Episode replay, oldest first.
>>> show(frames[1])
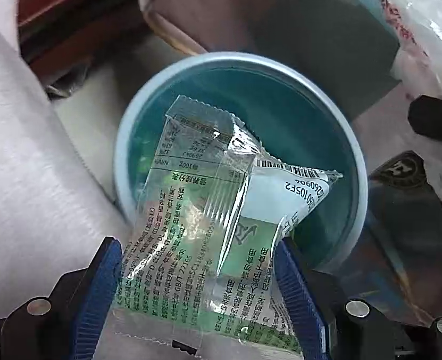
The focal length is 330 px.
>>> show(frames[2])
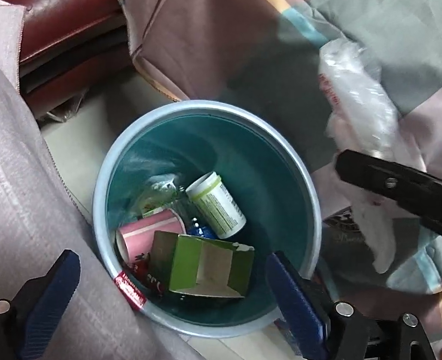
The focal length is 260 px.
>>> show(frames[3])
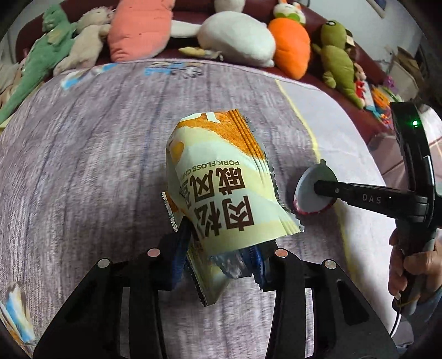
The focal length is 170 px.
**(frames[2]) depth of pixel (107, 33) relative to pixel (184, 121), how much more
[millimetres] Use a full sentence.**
Along the depth axis, pixel (107, 33) lies beyond pixel (184, 121) by 176mm.

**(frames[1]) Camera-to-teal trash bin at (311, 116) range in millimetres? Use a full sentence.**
The range from the camera to the teal trash bin at (311, 116) is 339mm.

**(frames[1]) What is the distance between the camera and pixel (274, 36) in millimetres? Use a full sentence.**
Looking through the camera, pixel (274, 36) is about 336mm away.

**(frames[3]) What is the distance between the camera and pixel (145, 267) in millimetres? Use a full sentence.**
From where the picture was taken, pixel (145, 267) is about 64mm away.

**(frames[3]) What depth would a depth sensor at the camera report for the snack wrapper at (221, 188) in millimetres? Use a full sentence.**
The distance between the lens and the snack wrapper at (221, 188) is 88mm.

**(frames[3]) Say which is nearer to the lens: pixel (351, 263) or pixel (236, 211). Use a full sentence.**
Between pixel (351, 263) and pixel (236, 211), the one closer to the camera is pixel (236, 211).

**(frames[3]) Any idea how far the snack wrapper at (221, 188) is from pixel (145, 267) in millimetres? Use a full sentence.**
Measured in 3D, the distance from the snack wrapper at (221, 188) to pixel (145, 267) is 54mm.

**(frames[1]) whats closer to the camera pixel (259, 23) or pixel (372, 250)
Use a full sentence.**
Of pixel (259, 23) and pixel (372, 250), the shallower in depth is pixel (259, 23).

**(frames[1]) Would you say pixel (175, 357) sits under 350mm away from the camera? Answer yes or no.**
yes

